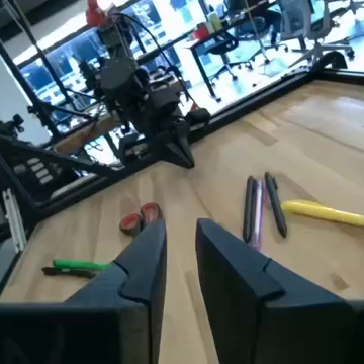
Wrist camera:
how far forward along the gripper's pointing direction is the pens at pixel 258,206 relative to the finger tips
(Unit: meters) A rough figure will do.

about 0.28 meters

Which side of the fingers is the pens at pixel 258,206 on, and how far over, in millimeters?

right: 119 millimeters

